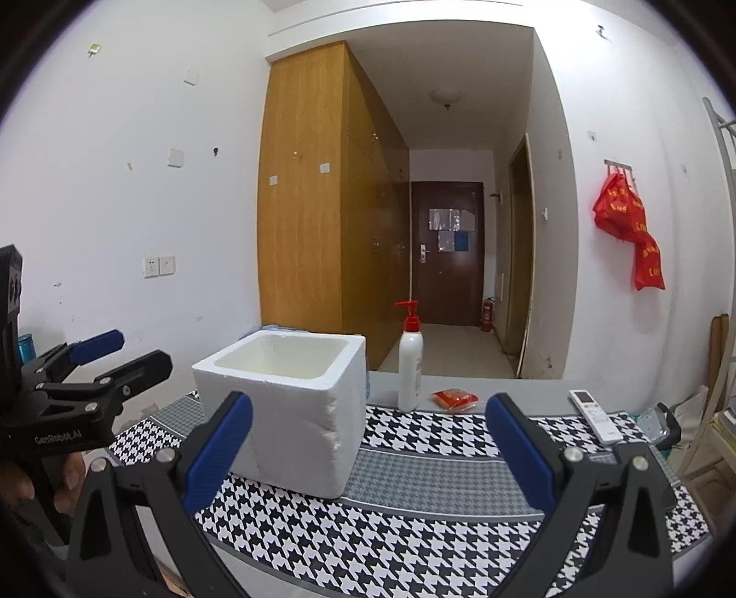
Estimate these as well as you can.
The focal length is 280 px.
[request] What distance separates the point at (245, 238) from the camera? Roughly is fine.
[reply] around 62 in
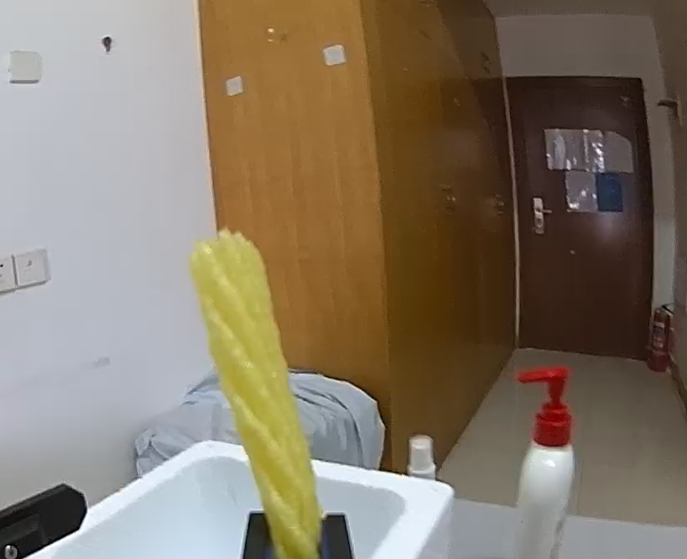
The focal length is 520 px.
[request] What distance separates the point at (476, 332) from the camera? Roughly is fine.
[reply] around 99 in
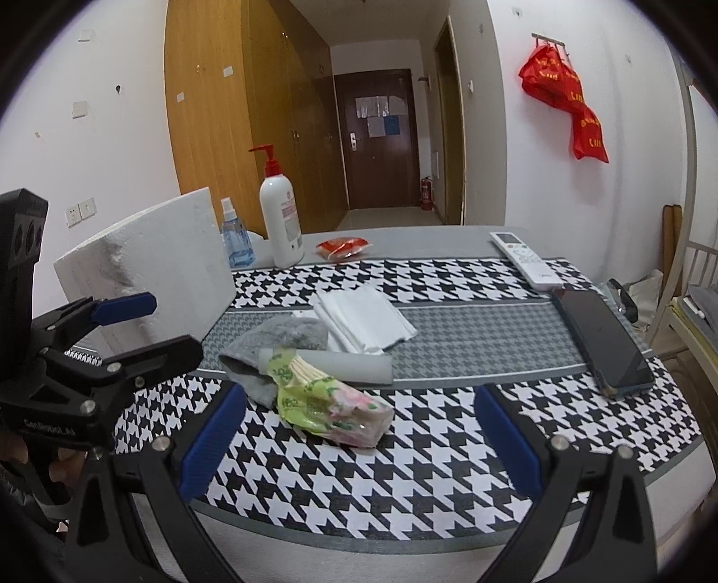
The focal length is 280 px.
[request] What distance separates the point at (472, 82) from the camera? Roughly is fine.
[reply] around 46 in
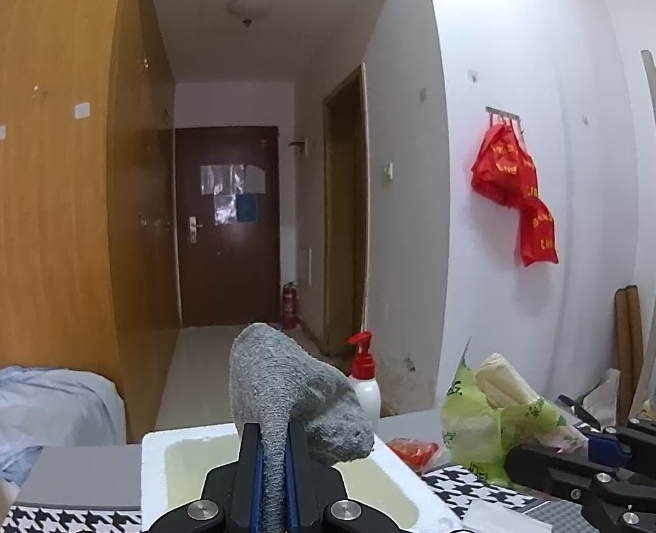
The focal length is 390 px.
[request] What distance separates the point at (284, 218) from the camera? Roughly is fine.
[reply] around 155 in
